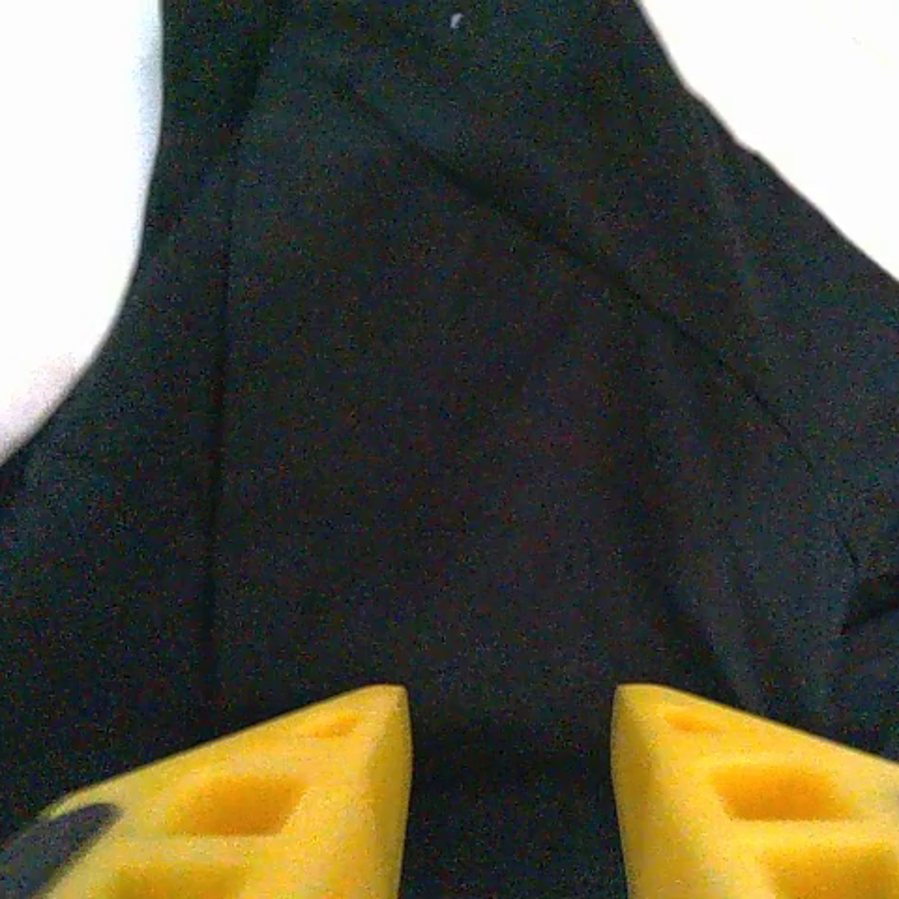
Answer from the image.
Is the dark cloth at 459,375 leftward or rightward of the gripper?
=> Left.
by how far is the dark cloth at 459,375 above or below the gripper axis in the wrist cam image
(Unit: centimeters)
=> 0.7 centimetres up.
